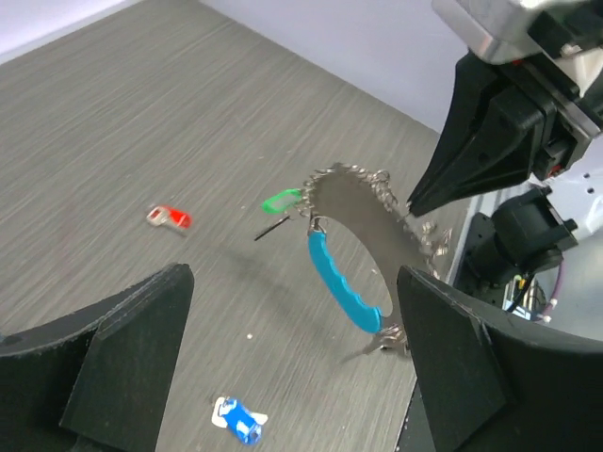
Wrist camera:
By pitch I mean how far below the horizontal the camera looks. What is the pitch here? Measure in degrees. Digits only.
54
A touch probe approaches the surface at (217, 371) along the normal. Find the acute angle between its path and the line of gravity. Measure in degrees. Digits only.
0
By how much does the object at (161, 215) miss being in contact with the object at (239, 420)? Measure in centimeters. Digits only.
19.7
